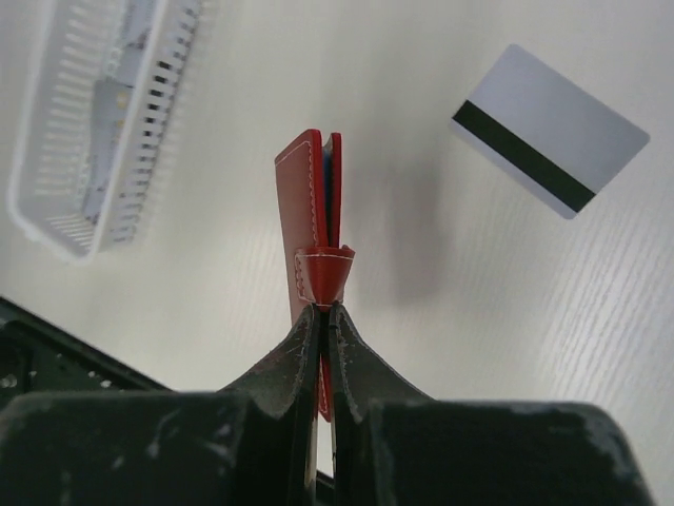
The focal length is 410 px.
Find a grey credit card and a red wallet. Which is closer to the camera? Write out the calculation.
Grey credit card: at (528, 118), depth ≈ 21.9 cm
Red wallet: at (308, 166), depth ≈ 14.1 cm
Compare the depths: 14.1 < 21.9
Closer to the camera: red wallet
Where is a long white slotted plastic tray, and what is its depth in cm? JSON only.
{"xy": [76, 46], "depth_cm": 30.9}
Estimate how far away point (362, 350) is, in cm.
9.9
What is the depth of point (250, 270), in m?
0.297
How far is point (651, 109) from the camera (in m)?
0.198
